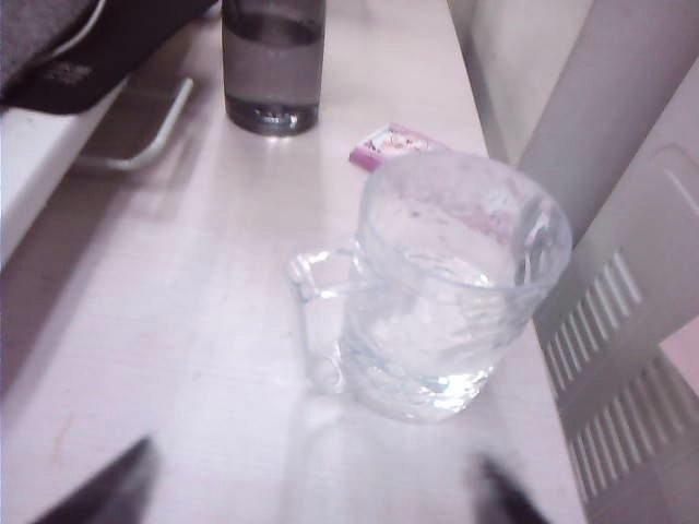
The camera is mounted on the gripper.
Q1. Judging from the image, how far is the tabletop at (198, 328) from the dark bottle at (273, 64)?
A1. 0.188 m.

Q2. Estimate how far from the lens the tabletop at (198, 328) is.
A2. 0.244 m.

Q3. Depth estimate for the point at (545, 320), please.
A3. 0.469 m.

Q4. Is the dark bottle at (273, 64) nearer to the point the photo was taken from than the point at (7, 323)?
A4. No.

